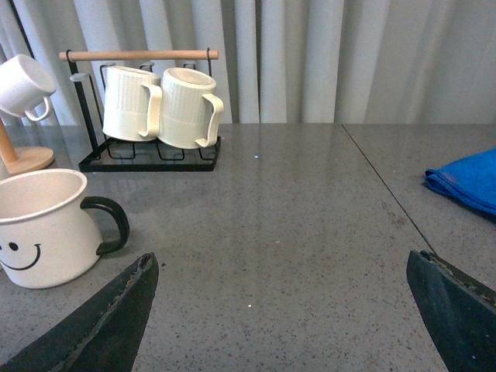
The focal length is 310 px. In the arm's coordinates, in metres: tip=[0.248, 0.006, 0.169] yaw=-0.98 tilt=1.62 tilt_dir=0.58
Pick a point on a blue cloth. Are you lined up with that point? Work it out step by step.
Blue cloth: at (467, 180)
Spot straight below the gripper: below the picture
Gap right in the picture ~ 0.293 m
Gap up in the picture ~ 0.304 m
Picture right, in the arm's axes = (cos(yaw), sin(yaw)) = (cos(-0.98), sin(-0.98)) = (0.557, -0.830)
Picture up, in the arm's axes = (-sin(yaw), cos(yaw)) = (0.830, 0.557)
Move = gap right * picture right + gap up * picture up = 0.293 * (0.557, -0.830) + 0.304 * (0.830, 0.557) = (0.416, -0.074) m
New position = tip + move = (0.248, 0.006) + (0.416, -0.074) = (0.664, -0.068) m
Length of the move = sqrt(0.416**2 + (-0.074)**2) = 0.423 m
Lined up (within 0.02 m)? 0.423 >= 0.02, so no
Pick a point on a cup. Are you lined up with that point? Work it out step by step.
Cup: at (52, 242)
Spot straight below the gripper: below the picture
Gap right in the picture ~ -0.184 m
Gap up in the picture ~ 0.139 m
Picture right, in the arm's axes = (cos(yaw), sin(yaw)) = (cos(-0.98), sin(-0.98)) = (0.557, -0.830)
Picture up, in the arm's axes = (-sin(yaw), cos(yaw)) = (0.830, 0.557)
Move = gap right * picture right + gap up * picture up = -0.184 * (0.557, -0.830) + 0.139 * (0.830, 0.557) = (0.013, 0.230) m
New position = tip + move = (0.248, 0.006) + (0.013, 0.230) = (0.261, 0.236) m
Length of the move = sqrt(0.013**2 + 0.230**2) = 0.230 m
Lined up (within 0.02 m)? 0.230 >= 0.02, so no
